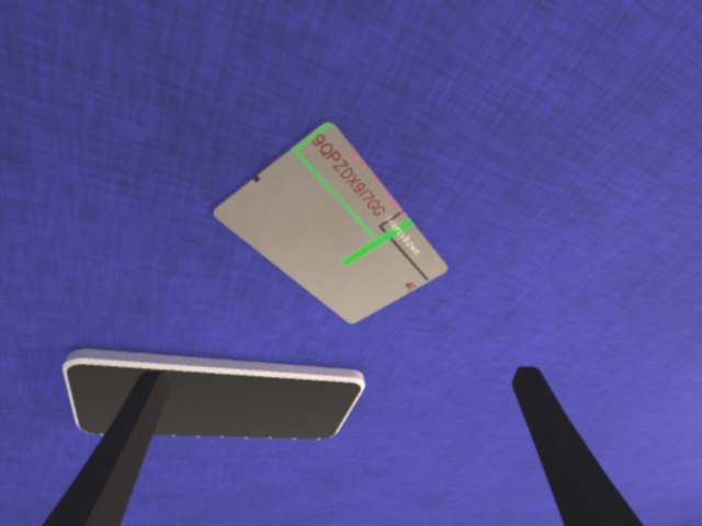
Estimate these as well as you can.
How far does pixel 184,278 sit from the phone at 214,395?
7.6 centimetres
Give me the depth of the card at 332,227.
14.9 centimetres
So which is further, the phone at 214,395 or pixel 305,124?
the phone at 214,395
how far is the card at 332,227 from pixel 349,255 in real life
1.6 centimetres
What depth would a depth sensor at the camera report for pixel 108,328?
17.2 centimetres
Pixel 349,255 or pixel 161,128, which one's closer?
pixel 161,128
